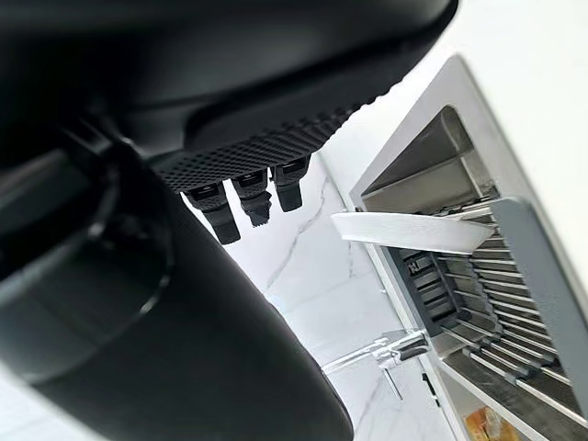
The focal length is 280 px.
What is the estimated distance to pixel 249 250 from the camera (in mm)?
688

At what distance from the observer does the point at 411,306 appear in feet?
1.475

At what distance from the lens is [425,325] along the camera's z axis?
44.2cm

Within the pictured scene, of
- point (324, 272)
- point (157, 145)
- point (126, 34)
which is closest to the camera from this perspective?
point (126, 34)

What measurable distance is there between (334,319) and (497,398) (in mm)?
336

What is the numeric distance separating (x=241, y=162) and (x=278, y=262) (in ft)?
1.956

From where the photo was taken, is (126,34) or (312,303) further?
(312,303)

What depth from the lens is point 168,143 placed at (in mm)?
59

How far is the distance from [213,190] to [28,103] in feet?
0.269

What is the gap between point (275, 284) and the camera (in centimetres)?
67.0

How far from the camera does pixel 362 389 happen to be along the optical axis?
24.30 inches

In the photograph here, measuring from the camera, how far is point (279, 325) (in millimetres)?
75

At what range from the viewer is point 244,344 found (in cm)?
6.3

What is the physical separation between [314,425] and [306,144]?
0.255 feet

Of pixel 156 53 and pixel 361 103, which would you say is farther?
pixel 361 103

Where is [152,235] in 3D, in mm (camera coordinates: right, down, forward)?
(-27, 1, 53)

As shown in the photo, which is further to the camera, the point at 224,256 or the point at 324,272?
the point at 324,272

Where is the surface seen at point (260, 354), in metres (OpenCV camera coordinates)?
(-0.008, 0.029, 0.065)

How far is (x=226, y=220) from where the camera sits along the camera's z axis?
0.151 m

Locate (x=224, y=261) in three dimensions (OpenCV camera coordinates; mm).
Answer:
(-17, 8, 66)

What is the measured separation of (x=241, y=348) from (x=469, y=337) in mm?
470

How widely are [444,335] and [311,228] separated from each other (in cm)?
33.6

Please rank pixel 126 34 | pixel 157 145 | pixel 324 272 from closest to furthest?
pixel 126 34 < pixel 157 145 < pixel 324 272
